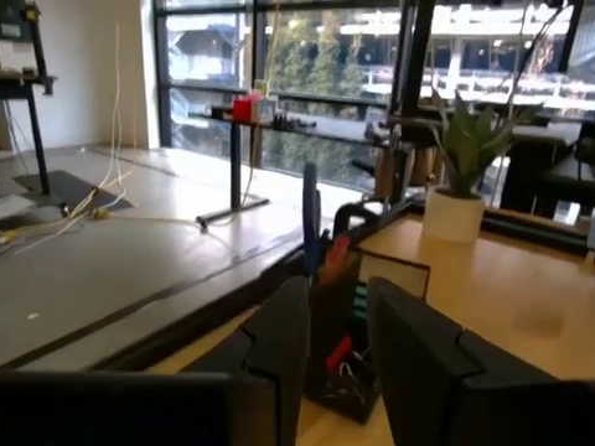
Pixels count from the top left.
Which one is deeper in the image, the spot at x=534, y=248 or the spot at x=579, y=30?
spot at x=579, y=30
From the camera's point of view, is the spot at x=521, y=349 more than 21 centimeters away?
Yes
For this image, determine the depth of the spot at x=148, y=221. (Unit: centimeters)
290
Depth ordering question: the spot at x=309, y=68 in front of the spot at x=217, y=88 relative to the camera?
Yes
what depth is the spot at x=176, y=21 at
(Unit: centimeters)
427
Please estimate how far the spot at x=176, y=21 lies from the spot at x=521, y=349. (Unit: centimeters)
474
